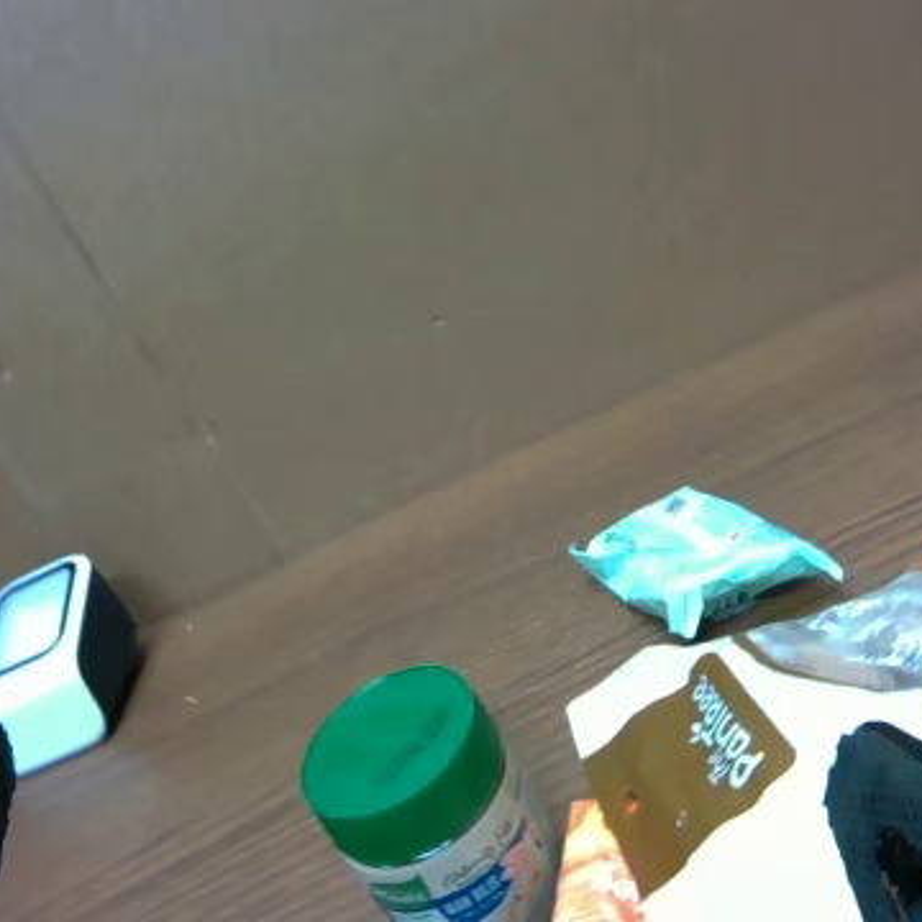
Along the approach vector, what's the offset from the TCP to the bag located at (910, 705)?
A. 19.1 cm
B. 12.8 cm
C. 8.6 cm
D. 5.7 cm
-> B. 12.8 cm
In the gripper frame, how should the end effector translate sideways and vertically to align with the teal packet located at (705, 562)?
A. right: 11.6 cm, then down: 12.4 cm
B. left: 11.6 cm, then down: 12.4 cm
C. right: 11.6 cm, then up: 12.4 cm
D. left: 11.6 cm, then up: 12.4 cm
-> A. right: 11.6 cm, then down: 12.4 cm
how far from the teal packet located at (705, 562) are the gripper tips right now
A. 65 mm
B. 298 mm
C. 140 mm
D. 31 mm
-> B. 298 mm
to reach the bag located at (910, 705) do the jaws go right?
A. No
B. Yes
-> B. Yes
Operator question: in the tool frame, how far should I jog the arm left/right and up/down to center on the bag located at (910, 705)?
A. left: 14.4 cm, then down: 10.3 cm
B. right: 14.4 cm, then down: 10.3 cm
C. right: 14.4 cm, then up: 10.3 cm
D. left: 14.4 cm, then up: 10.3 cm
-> B. right: 14.4 cm, then down: 10.3 cm
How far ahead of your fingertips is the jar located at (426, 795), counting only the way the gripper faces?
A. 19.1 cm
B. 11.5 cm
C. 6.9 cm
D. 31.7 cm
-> B. 11.5 cm
